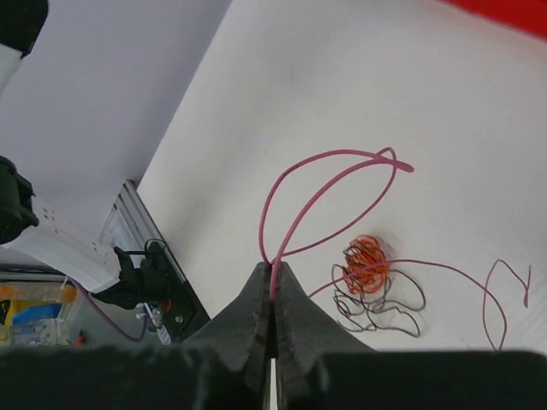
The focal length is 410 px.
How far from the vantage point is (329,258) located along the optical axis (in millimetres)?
535

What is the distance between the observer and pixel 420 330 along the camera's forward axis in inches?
17.26

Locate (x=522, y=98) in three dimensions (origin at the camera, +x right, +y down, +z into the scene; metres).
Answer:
(0.247, -0.106, 0.408)

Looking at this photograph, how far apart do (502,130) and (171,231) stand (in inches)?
23.13

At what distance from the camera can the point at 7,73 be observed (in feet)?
1.172

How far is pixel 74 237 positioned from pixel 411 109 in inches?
19.19

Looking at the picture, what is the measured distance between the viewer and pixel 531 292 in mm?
374

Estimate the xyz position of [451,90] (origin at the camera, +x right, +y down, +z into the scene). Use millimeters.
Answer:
(198, -127, 460)

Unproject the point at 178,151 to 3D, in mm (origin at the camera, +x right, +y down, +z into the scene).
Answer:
(-188, -105, 827)

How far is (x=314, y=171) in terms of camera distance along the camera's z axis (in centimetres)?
57.6

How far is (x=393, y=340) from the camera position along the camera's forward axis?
457 mm

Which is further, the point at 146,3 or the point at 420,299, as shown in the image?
the point at 146,3

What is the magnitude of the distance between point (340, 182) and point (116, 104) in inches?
20.94

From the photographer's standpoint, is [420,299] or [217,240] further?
[217,240]

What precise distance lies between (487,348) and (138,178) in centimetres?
80.3

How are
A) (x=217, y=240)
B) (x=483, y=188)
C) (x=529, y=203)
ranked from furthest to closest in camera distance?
(x=217, y=240)
(x=483, y=188)
(x=529, y=203)

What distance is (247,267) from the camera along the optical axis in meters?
0.637

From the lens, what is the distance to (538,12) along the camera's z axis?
1.222 feet

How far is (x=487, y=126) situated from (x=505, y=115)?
19 millimetres

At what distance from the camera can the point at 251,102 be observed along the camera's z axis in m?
0.695

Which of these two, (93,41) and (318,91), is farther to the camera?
(93,41)

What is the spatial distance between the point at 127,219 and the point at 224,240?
342mm

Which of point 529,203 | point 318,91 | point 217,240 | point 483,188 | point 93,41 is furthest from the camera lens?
point 93,41
